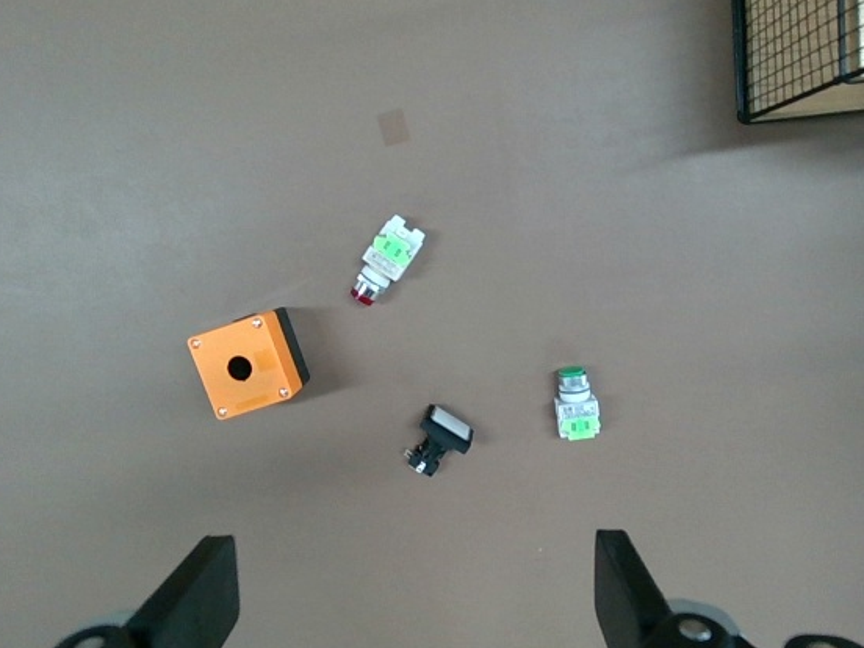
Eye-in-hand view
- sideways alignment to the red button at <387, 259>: 2 in to the left
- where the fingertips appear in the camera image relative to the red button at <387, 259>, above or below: below
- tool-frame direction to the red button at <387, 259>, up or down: up
